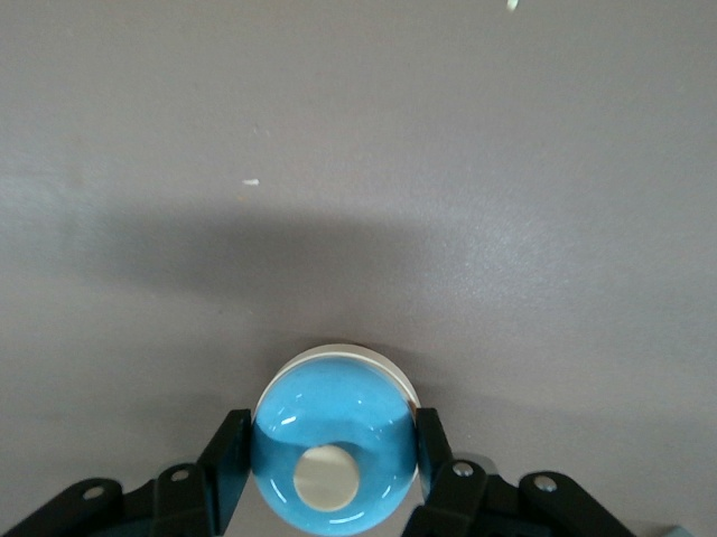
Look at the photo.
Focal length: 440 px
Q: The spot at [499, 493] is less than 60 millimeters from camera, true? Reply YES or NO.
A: NO
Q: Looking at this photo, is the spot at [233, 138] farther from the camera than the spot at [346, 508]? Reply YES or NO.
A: YES
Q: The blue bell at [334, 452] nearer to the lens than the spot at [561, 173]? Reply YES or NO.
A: YES
